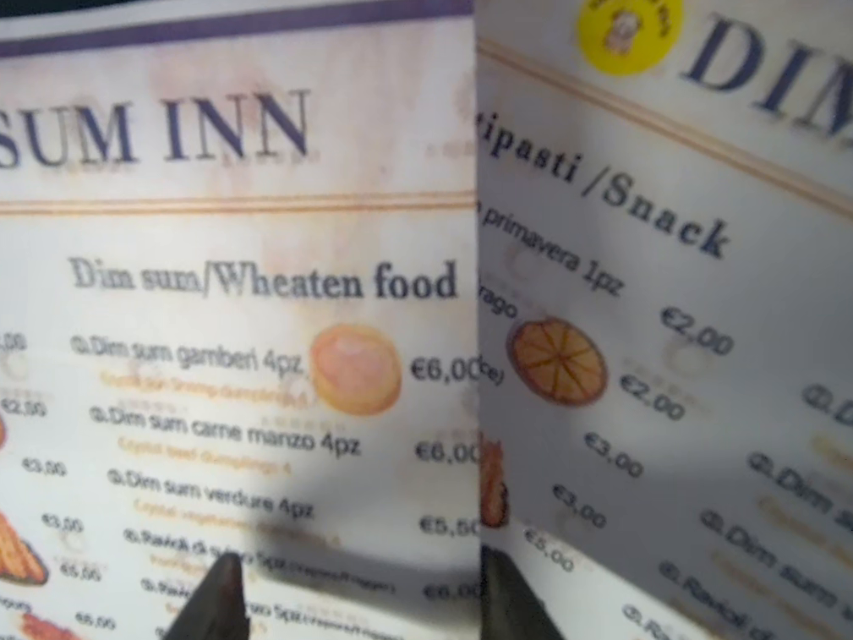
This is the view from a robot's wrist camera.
Q: Do I correct left or right to get aligned with the DIM SUM INN menu at pixel (x=101, y=247)?
A: left
Q: what's the forward distance to the DIM SUM INN menu at pixel (x=101, y=247) from the fingertips along the approach axis
In centimetres, please. Digits only.
A: 0.8
Q: For alignment with the DIM SUM INN menu at pixel (x=101, y=247), how much vertical motion in the tool frame does the gripper need (centimetres)?
A: up: 5.5
